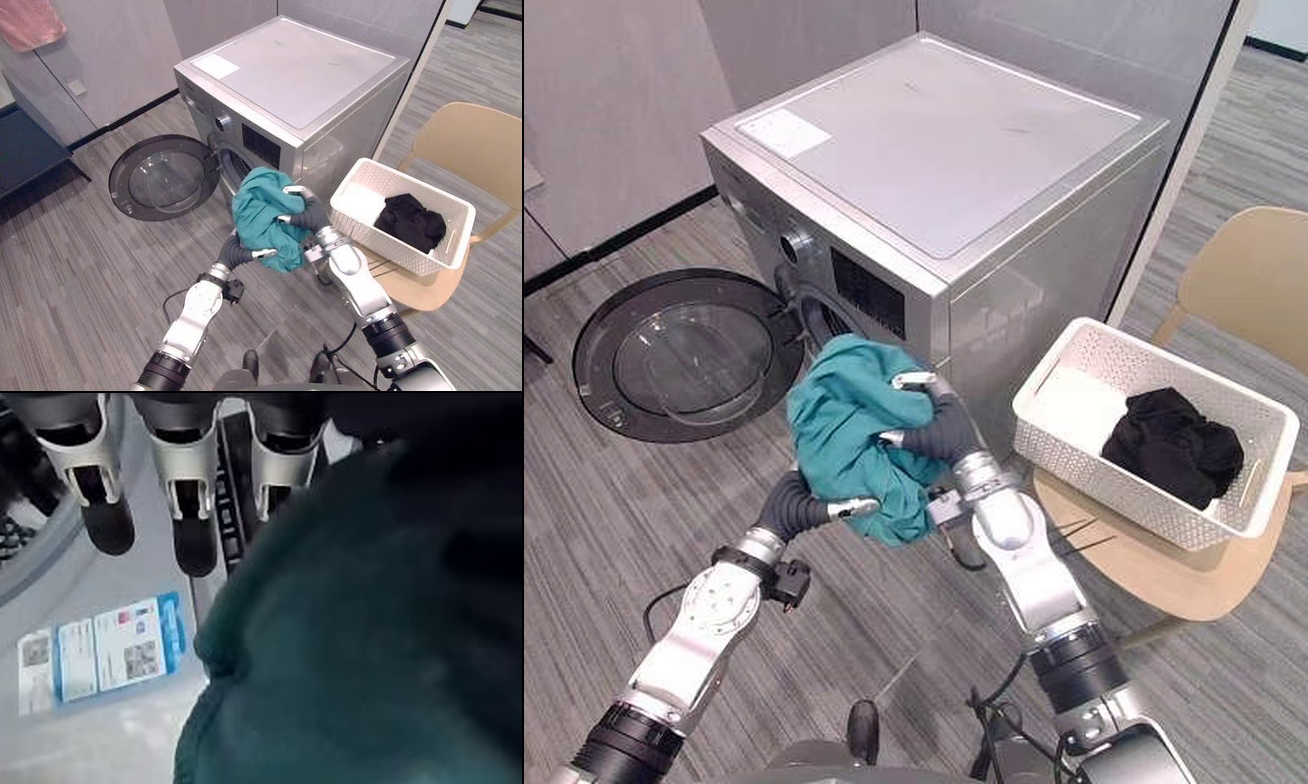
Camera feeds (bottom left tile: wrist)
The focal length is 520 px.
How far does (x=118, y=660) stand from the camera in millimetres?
350

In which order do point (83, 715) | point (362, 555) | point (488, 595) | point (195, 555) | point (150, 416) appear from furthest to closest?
point (83, 715), point (195, 555), point (150, 416), point (362, 555), point (488, 595)

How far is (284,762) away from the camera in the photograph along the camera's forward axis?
0.285 feet

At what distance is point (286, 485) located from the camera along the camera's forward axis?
157 millimetres

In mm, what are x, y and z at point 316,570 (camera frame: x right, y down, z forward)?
(10, -3, 94)

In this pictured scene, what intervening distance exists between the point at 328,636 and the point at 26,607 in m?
0.361

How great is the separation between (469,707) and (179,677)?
0.267m

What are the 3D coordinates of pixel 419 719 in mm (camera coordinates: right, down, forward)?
(25, 21, 79)

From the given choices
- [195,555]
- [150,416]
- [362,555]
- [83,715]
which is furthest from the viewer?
[83,715]

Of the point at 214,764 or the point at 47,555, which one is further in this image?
the point at 47,555

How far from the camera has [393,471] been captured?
0.071 m

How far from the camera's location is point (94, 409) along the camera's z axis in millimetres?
127

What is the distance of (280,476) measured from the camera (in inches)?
6.10

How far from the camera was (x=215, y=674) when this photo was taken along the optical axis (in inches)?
4.32

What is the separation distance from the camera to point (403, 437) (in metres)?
0.065

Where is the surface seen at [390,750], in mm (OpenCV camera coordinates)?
(20, 26, 79)

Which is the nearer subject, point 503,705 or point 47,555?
point 503,705

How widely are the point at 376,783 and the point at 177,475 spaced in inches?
4.87

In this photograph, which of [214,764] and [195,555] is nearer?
[214,764]

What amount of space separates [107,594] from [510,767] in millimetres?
334

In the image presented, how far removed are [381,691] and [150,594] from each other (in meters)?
0.294

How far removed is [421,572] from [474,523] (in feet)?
0.073

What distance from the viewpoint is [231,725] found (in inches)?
3.88
